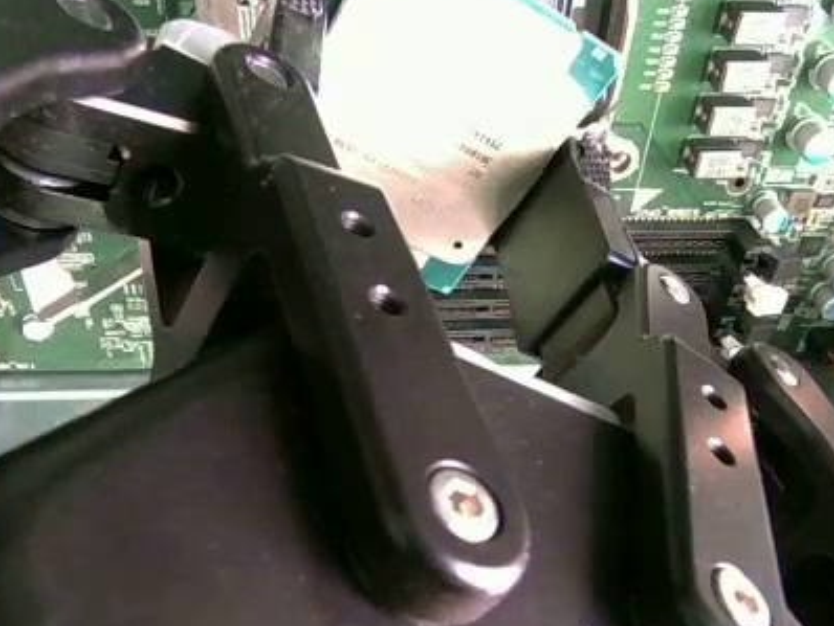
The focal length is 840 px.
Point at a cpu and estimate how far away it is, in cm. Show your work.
Location: (443, 107)
Opposite edges: (325, 37), (535, 177)
Apparent span = sqrt((535 - 325)^2 + (177 - 37)^2) = 252 px
True span ≈ 4.5 cm
Distance = focal length * true span / apparent span = 840 * 4.5 / 252 = 15.0 cm
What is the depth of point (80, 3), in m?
0.104
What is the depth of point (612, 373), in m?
0.117
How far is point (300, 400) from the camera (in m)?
0.081
